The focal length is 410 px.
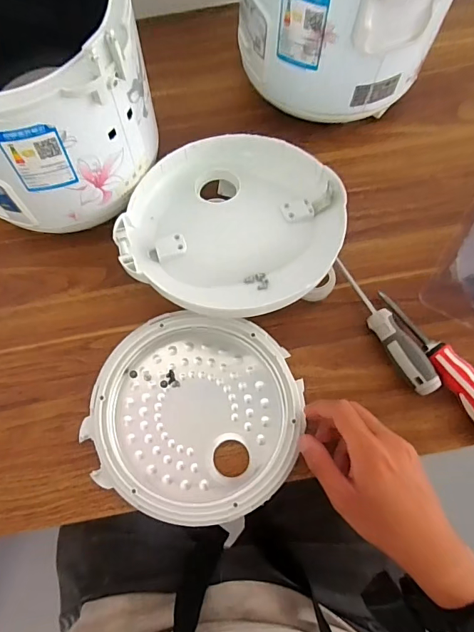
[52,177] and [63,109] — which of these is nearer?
[63,109]

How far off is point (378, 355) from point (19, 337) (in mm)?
366

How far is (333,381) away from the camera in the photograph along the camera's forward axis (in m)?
0.401

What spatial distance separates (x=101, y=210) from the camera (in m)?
0.410

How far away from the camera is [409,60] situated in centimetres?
44.8

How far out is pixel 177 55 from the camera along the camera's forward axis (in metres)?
0.544

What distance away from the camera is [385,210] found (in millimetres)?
473

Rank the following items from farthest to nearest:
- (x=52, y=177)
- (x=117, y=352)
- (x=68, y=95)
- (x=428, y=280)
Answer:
(x=428, y=280)
(x=117, y=352)
(x=52, y=177)
(x=68, y=95)

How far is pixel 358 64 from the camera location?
1.379ft

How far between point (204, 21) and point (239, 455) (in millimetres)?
530

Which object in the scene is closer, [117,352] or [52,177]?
[52,177]

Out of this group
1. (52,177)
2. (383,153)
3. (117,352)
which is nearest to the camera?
(52,177)

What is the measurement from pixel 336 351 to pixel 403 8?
296 mm

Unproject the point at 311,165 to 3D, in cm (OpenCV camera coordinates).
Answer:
(7.5, -15.0, 43.9)

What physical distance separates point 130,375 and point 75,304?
0.100 metres

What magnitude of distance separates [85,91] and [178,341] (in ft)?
0.728

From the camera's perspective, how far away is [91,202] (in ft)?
1.307

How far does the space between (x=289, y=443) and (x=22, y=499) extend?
25.1cm

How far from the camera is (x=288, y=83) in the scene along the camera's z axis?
1.505 ft

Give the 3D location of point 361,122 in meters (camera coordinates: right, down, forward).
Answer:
(0.146, -0.227, 0.522)

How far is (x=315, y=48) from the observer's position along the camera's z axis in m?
0.418

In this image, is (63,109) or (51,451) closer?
(63,109)

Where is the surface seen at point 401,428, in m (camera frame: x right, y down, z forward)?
(0.154, 0.107, 0.391)
